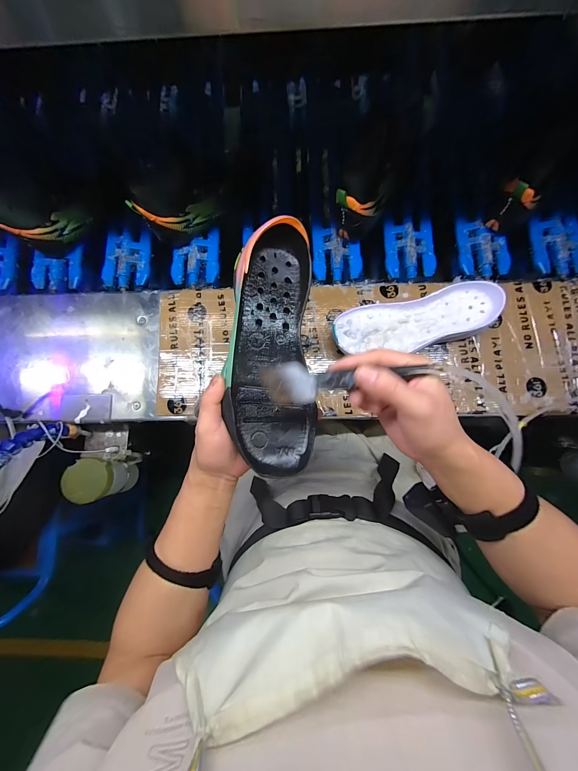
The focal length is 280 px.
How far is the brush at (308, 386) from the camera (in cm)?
25.3
